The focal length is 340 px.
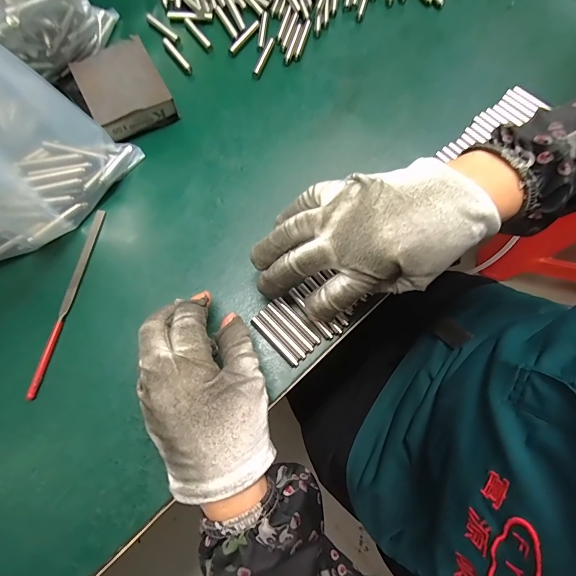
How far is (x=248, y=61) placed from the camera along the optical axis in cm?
34.7

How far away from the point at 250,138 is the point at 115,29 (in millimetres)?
217

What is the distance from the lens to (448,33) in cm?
35.4

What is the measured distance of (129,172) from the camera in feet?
1.01

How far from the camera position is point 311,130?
12.61 inches

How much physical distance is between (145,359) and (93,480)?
3.90 inches

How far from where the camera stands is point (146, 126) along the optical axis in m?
0.32

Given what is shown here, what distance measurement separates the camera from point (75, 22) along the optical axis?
30.9 centimetres

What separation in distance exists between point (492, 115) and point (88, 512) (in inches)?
17.82

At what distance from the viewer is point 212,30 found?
360mm

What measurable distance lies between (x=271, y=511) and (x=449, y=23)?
0.47 m

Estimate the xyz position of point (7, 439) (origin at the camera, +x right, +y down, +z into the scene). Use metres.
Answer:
(-0.202, 0.108, 0.243)

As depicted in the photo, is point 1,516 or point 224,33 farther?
point 224,33

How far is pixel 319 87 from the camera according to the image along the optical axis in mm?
335

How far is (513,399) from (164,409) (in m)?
0.22

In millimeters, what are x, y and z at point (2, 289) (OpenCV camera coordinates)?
(-235, 1, 279)

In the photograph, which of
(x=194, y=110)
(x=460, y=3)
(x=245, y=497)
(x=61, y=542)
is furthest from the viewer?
(x=460, y=3)

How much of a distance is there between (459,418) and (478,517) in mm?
79

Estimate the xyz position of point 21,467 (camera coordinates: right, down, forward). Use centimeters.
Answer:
(-18.6, 12.5, 23.6)

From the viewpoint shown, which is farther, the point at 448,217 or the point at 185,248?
the point at 185,248

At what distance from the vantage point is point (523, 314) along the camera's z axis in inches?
15.04

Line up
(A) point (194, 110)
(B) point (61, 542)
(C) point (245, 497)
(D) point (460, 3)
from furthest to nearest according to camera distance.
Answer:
(D) point (460, 3) > (A) point (194, 110) > (B) point (61, 542) > (C) point (245, 497)
